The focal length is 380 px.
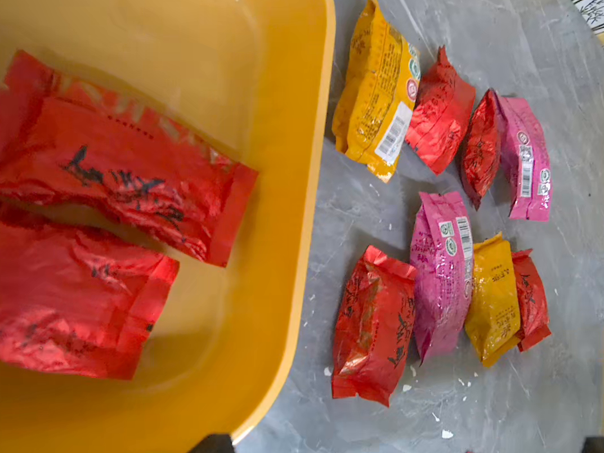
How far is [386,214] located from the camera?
300 millimetres

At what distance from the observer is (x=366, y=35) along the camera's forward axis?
263mm

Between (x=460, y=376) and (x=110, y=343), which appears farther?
(x=460, y=376)

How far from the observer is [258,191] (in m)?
0.226

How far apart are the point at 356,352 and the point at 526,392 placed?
285 mm

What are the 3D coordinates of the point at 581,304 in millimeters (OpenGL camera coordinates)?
(408, -107, -469)

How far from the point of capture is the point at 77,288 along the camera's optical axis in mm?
179

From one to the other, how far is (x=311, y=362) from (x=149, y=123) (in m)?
0.161

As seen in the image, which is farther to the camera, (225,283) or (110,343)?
(225,283)

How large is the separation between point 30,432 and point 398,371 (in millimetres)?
189

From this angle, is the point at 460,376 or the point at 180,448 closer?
the point at 180,448

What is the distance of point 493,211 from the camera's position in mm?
374

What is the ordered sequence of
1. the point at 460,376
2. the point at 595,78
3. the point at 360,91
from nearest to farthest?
the point at 360,91 → the point at 460,376 → the point at 595,78

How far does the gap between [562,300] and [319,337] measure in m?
0.381

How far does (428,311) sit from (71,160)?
0.759 feet

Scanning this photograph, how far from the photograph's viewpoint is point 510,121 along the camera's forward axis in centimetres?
35.9

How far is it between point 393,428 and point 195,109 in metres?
0.252

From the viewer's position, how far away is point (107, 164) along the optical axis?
0.185m

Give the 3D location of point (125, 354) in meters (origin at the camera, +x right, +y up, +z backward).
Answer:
(-0.075, -0.055, -0.192)

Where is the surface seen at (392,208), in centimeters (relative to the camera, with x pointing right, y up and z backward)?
(7.5, 1.4, -30.3)

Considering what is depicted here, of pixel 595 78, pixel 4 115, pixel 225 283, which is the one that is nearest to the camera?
pixel 4 115

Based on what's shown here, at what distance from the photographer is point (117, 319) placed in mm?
189

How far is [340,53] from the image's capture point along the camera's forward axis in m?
0.290
